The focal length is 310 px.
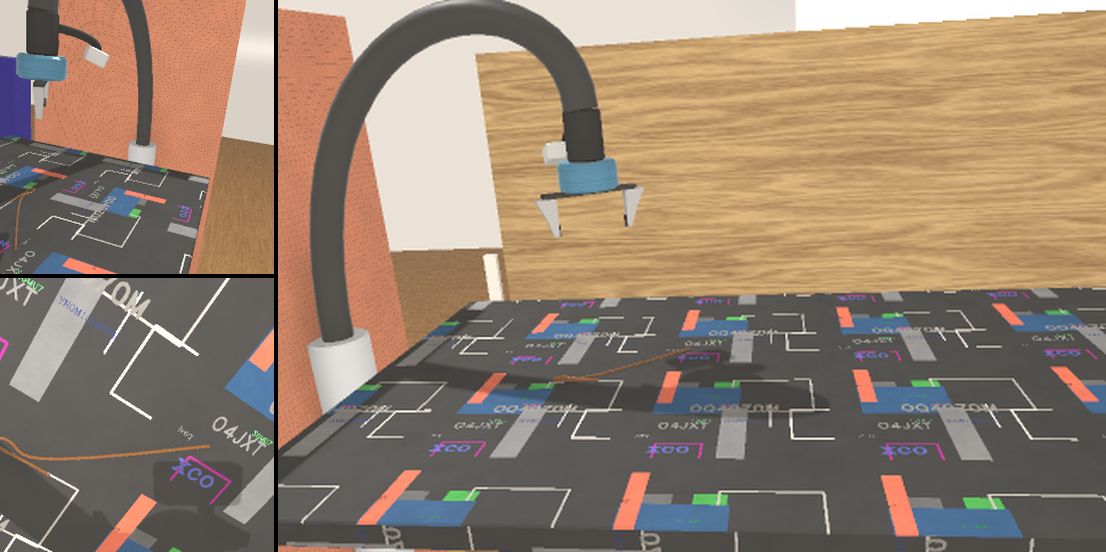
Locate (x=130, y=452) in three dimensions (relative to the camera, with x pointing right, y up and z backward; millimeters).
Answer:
(-6, -36, -301)

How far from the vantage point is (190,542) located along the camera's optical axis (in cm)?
34.3

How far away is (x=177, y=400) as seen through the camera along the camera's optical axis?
0.966 ft

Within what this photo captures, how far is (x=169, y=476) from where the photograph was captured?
31.6 centimetres

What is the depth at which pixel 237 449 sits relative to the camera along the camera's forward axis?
31.8cm

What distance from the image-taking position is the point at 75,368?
0.271 meters

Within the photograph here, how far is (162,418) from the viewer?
0.975 ft

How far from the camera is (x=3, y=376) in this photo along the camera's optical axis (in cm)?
26.2

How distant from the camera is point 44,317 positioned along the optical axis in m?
0.256

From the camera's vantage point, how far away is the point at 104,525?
32.1 cm
